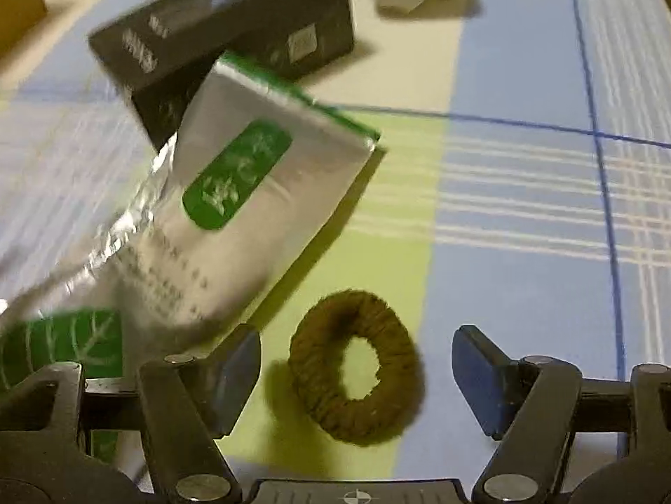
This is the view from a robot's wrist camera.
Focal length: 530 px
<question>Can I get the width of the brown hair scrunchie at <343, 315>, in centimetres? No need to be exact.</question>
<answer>I'd estimate 4 cm.</answer>
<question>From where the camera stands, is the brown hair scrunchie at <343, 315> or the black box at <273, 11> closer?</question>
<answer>I'd say the brown hair scrunchie.</answer>
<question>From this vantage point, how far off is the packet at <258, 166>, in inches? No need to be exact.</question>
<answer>8 in.</answer>
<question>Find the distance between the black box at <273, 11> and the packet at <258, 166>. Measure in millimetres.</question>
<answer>roughly 95 mm</answer>
